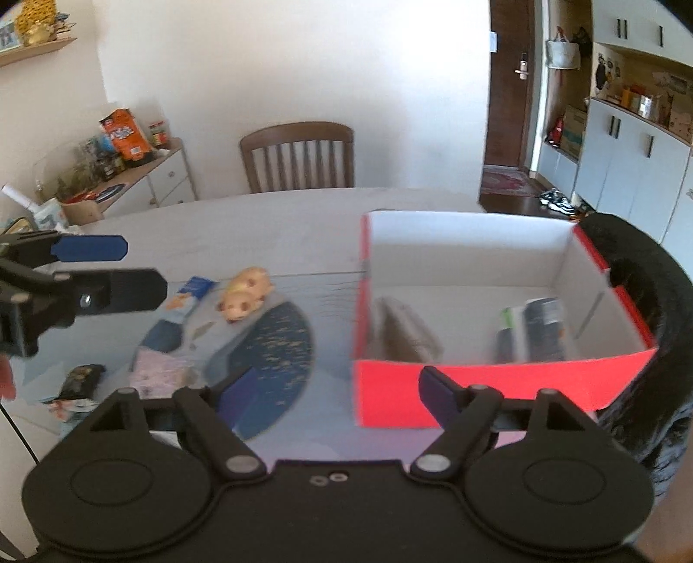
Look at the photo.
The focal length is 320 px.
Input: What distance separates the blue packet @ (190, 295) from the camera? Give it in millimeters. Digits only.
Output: 428
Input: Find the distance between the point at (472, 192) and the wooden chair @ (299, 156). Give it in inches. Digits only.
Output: 31
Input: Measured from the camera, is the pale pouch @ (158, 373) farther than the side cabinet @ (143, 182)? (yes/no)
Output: no
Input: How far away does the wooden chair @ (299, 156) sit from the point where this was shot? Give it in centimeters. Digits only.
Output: 124
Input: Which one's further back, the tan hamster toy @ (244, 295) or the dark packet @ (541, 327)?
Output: tan hamster toy
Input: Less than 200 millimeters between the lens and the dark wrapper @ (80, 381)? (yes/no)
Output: no
